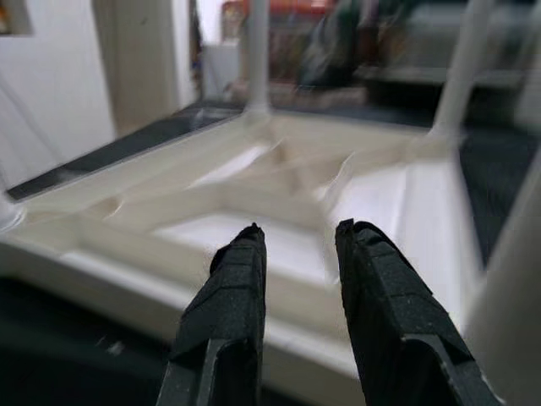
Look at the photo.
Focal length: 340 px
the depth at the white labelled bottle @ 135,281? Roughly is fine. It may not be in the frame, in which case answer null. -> null
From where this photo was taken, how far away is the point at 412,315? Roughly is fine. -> about 62 mm
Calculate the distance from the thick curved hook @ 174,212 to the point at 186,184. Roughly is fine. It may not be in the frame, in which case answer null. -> null
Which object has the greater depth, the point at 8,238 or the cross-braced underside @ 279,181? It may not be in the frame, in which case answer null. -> the cross-braced underside @ 279,181
